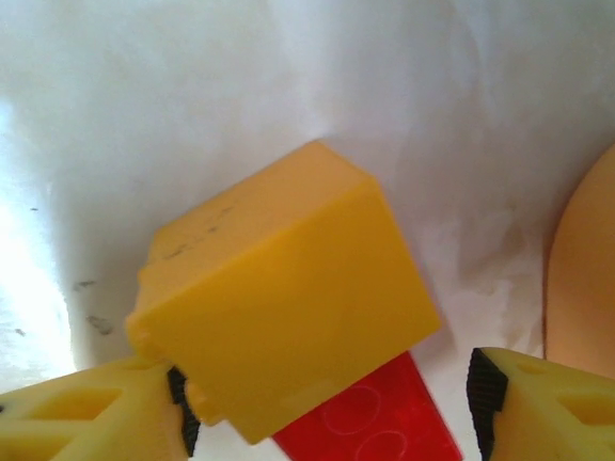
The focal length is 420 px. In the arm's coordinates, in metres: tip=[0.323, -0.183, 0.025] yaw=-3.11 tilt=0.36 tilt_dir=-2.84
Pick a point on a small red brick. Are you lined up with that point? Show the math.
Small red brick: pixel (374, 427)
Going straight down, the gripper lands at: (338, 365)
Gap right in the image: about 0.006 m
Gap up in the image: about -0.010 m
Image right, in the arm's axes = (cos(yaw), sin(yaw)) = (cos(-3.11), sin(-3.11)) = (-1.000, -0.032)
Image up, in the arm's axes = (-sin(yaw), cos(yaw)) = (0.032, -1.000)
Move = gap right * image right + gap up * image up = 0.006 * (-1.000, -0.032) + (-0.010) * (0.032, -1.000) = (-0.006, 0.010) m
Goal = tip + move = (0.323, -0.183) + (-0.006, 0.010) = (0.317, -0.173) m
Length of the move = sqrt((-0.006)^2 + 0.010^2) = 0.012 m
Lined up (within 0.02 m)? 0.012 < 0.02, so yes
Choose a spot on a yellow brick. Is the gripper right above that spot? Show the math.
Yellow brick: pixel (283, 295)
Going straight down, the gripper lands at: (338, 365)
Gap right in the image: about -0.015 m
Gap up in the image: about 0.032 m
Image right, in the arm's axes = (cos(yaw), sin(yaw)) = (cos(-3.11), sin(-3.11)) = (-1.000, -0.032)
Image up, in the arm's axes = (-sin(yaw), cos(yaw)) = (0.032, -1.000)
Move = gap right * image right + gap up * image up = -0.015 * (-1.000, -0.032) + 0.032 * (0.032, -1.000) = (0.016, -0.032) m
Goal = tip + move = (0.323, -0.183) + (0.016, -0.032) = (0.339, -0.215) m
Length of the move = sqrt(0.016^2 + (-0.032)^2) = 0.036 m
Lined up (within 0.02 m)? 0.036 >= 0.02, so no
